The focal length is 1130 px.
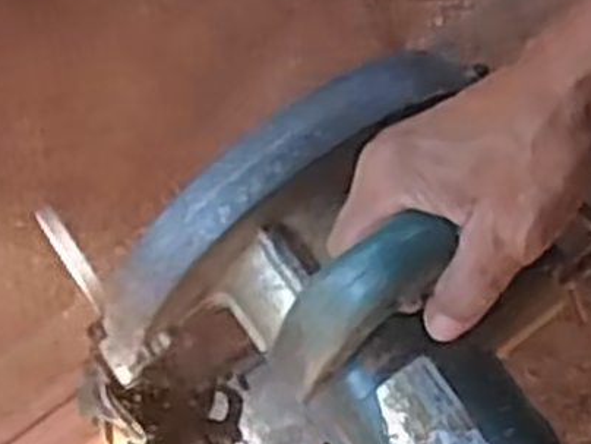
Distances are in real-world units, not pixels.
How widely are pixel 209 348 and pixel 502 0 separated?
332mm

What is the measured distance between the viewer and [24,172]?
3.429 ft

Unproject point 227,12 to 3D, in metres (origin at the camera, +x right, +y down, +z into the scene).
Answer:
(-0.063, -0.197, 1.059)

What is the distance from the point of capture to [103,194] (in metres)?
1.04

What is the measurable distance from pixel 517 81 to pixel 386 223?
3.13 inches

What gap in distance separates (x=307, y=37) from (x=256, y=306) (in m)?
0.55

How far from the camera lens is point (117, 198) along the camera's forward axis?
3.407ft

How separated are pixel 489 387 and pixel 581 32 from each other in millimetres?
173

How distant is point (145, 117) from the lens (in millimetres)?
1044

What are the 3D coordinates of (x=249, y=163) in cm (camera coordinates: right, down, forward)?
(-2.0, -2.6, 49.6)

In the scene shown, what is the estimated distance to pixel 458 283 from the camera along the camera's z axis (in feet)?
1.52

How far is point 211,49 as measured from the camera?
3.448 feet

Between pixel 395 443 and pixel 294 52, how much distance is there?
0.59 m

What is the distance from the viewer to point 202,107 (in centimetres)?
104.6

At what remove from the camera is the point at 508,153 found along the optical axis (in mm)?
443

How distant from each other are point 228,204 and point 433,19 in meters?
0.61

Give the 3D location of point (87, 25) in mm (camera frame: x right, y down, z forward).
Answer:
(-191, -181, 1052)

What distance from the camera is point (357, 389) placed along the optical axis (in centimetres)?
52.2
